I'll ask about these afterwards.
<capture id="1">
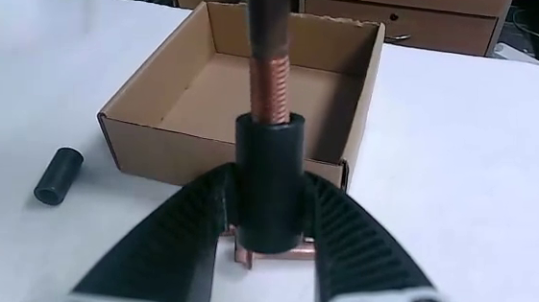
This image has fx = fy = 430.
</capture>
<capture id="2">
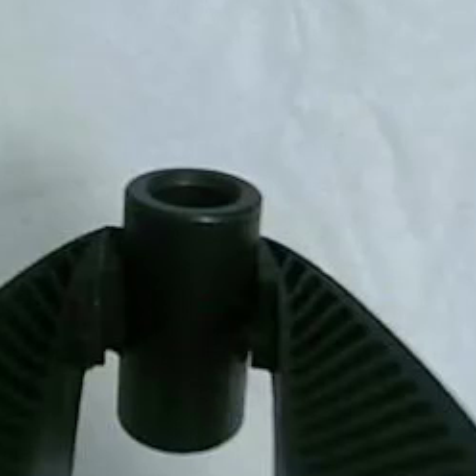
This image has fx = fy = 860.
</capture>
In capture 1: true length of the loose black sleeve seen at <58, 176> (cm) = 3.8
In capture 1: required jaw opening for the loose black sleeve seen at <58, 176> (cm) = 1.8
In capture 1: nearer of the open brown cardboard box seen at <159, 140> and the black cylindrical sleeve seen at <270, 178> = black cylindrical sleeve
